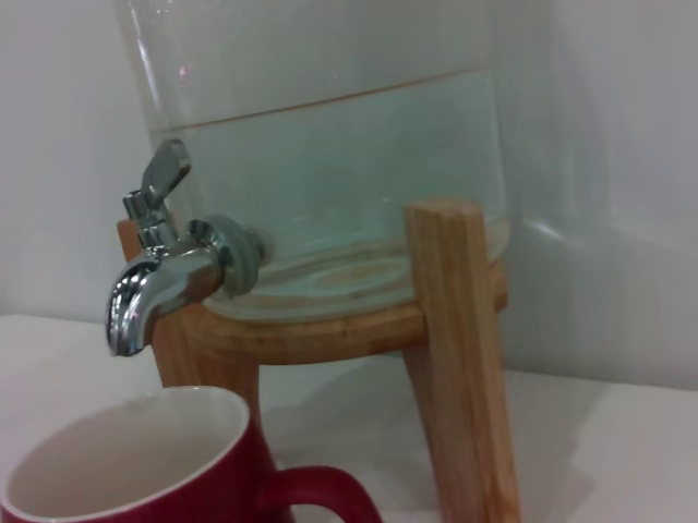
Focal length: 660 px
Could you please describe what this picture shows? A clear drink dispenser partly filled with liquid sits on a wooden stand on a white surface, with a red mug in front of it near its shiny metal tap.
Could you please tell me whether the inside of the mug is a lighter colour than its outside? Yes, the inside of the mug is lighter than its outside.
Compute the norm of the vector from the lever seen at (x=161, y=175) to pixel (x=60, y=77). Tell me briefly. Somewhere around 0.410 m.
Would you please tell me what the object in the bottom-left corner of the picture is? It is a mug.
